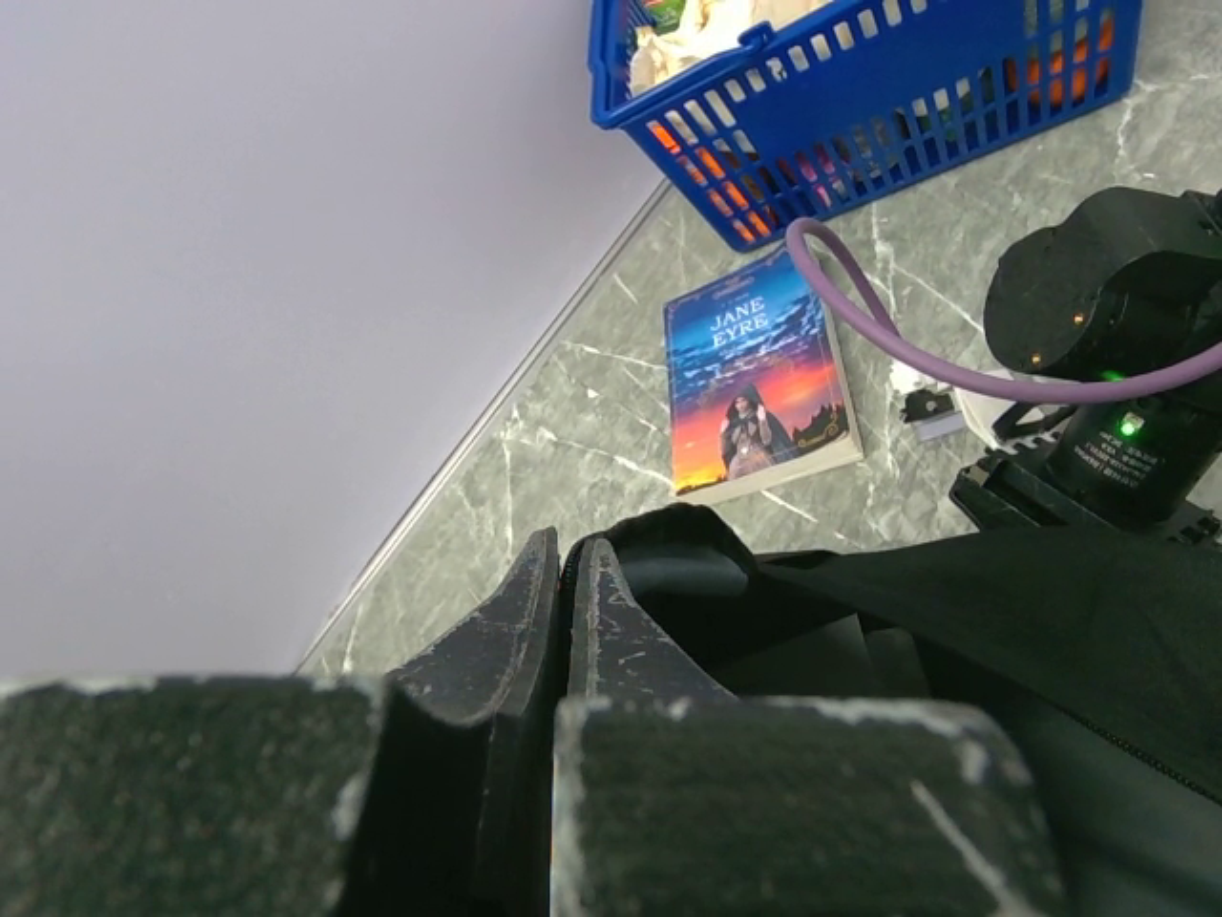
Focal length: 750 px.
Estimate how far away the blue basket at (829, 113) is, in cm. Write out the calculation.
Actual span ≈ 36.1 cm
Opposite edges: (598, 125), (1054, 125)
Span in pixels = 1054 - 598 = 456 px
Distance = focal length × actual span / span in pixels = 750 × 36.1 / 456 = 59.4 cm
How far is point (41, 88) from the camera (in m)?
0.503
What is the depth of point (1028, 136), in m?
0.594
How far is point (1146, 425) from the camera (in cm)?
30.9
